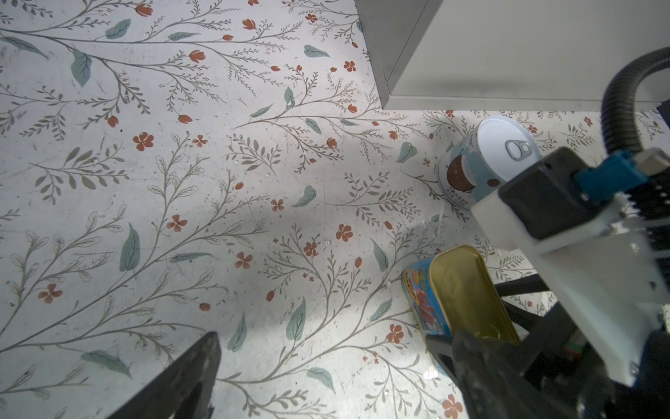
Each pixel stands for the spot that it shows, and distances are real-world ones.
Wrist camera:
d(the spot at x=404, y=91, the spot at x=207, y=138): 21.3 cm
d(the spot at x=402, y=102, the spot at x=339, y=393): 28.2 cm
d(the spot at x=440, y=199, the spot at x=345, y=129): 13.1 cm
